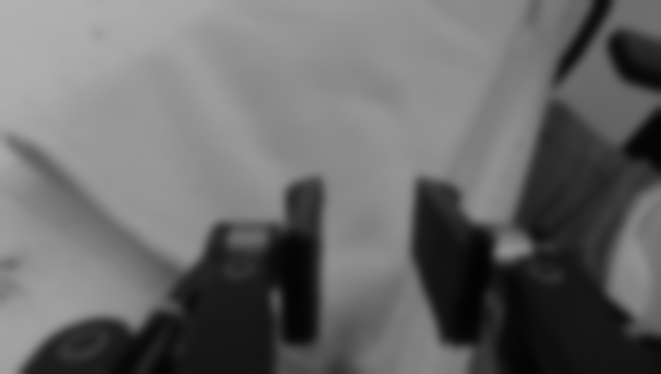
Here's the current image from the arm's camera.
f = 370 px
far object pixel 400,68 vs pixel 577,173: pixel 577,173
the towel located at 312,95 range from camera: 22 cm
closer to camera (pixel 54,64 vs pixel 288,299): pixel 288,299
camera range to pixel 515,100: 27 cm
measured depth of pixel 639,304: 25 cm
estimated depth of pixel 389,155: 21 cm
